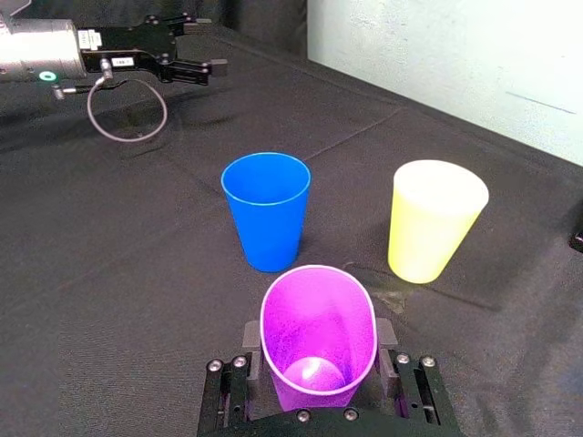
narrower than 20 mm, the yellow-green cup?
Nope.
How far does the camera sit from the yellow-green cup? Roughly is fine. Tell me briefly.
236 mm or so.
Measure the yellow-green cup for me, longest side. Roughly is fine. Answer in a sentence.
My estimate is 94 mm.
